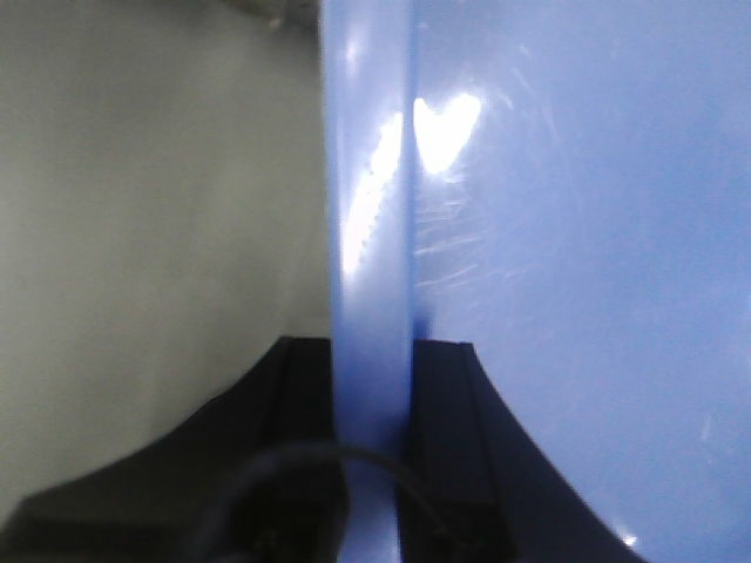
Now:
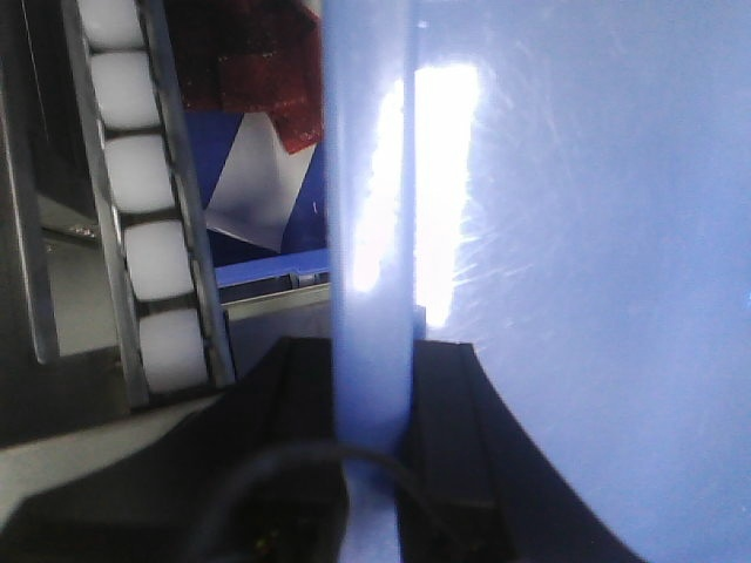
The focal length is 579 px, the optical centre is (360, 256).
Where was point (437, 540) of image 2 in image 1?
on the gripper
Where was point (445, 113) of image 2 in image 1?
[439, 113]
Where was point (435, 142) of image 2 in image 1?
[430, 142]
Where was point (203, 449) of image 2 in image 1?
on the gripper
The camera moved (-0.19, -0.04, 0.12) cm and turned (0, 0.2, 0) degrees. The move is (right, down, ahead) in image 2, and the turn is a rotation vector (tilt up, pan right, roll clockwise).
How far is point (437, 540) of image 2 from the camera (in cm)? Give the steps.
Match in image 1: it moves with the camera, so can't triangulate
Estimated depth ≈ 7.3 cm
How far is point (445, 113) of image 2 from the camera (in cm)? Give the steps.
Match in image 1: (439, 113)
Lens distortion: small
Corrected for the turn = (439, 113) rotated by (0, -0.2, 0) degrees = (437, 113)
Shift in x = 437 - 445 = -8 px, too small to triangulate
Estimated depth ≈ 15.7 cm
